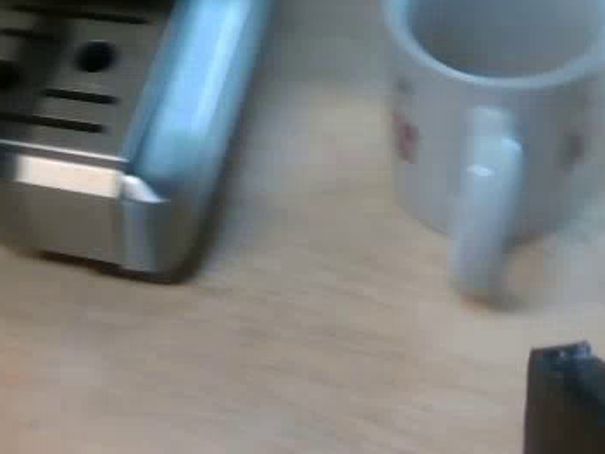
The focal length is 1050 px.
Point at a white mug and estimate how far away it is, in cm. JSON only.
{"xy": [505, 23], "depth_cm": 43.8}
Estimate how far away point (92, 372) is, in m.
0.42
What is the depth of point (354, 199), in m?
0.46
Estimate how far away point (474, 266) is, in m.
0.39
